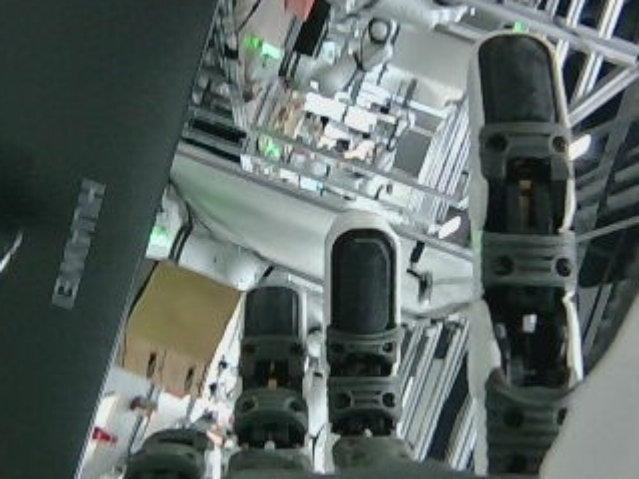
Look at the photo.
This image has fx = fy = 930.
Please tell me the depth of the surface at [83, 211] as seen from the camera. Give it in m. About 0.704 m.
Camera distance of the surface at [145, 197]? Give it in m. About 0.695 m.
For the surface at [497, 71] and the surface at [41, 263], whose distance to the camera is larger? The surface at [41, 263].
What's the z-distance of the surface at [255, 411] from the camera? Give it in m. About 0.217 m.
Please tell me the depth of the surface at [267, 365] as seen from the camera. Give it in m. About 0.226 m.
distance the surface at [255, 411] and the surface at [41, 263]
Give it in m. About 0.543 m.
